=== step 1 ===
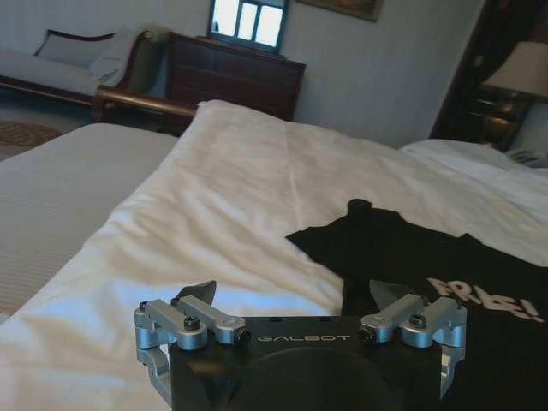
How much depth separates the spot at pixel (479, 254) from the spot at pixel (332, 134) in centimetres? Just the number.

79

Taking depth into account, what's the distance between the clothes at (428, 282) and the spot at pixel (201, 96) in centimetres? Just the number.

278

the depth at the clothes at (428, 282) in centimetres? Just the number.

53

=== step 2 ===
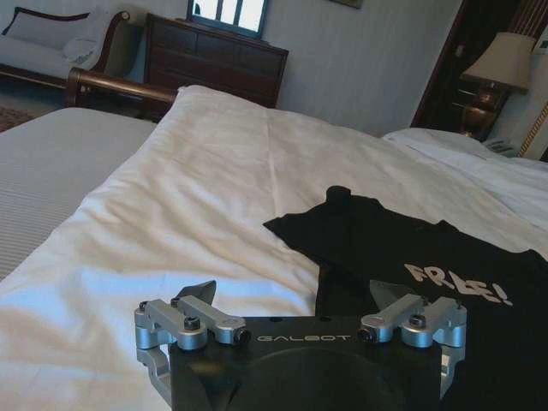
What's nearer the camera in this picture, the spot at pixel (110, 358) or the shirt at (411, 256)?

spot at pixel (110, 358)

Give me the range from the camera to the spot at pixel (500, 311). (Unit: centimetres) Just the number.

49

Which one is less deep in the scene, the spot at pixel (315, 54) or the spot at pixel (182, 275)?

spot at pixel (182, 275)

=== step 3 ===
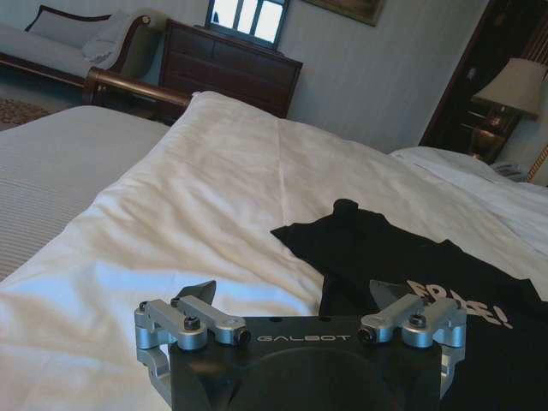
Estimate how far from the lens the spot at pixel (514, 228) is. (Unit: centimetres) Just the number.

105

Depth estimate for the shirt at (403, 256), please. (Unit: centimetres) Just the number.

62

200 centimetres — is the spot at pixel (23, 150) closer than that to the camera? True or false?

True.

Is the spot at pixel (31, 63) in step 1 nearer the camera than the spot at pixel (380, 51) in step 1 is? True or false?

True.

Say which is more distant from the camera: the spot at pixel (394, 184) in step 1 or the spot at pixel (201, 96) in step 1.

spot at pixel (201, 96) in step 1

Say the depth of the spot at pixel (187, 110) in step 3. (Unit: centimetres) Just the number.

128

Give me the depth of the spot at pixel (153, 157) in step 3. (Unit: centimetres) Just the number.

71

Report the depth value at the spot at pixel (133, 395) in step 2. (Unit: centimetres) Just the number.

27

